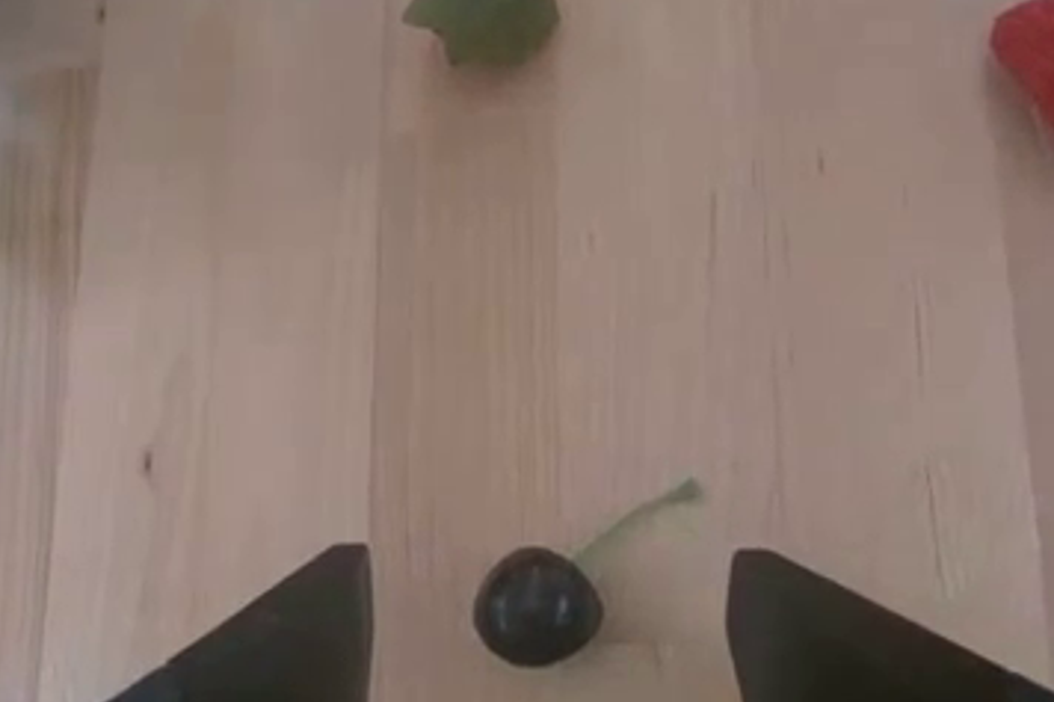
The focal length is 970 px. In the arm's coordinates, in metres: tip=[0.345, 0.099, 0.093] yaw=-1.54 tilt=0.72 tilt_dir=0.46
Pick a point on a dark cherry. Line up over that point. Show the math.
Dark cherry: pixel (537, 602)
Spot straight below the gripper: (672, 674)
Gap right in the image ~ -0.023 m
Gap up in the image ~ 0.014 m
Image right, in the arm's axes = (cos(yaw), sin(yaw)) = (cos(-1.54), sin(-1.54)) = (0.031, -1.000)
Image up, in the arm's axes = (-sin(yaw), cos(yaw)) = (1.000, 0.031)
Move = gap right * image right + gap up * image up = -0.023 * (0.031, -1.000) + 0.014 * (1.000, 0.031) = (0.013, 0.023) m
New position = tip + move = (0.345, 0.099) + (0.013, 0.023) = (0.358, 0.122) m
Distance to move = sqrt(0.013**2 + 0.023**2) = 0.026 m
Lined up before moving (within 0.02 m)? 0.026 >= 0.02, so no
